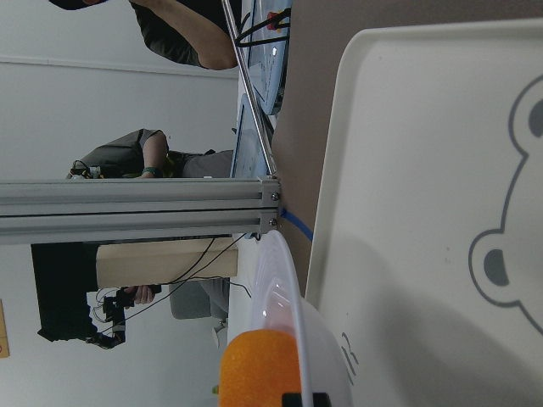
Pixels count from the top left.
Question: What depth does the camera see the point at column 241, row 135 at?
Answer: 0.974 meters.

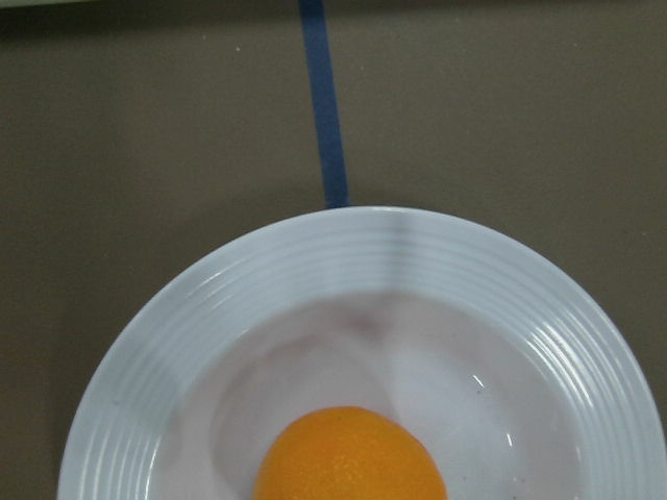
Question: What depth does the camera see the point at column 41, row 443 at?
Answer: 0.194 meters.

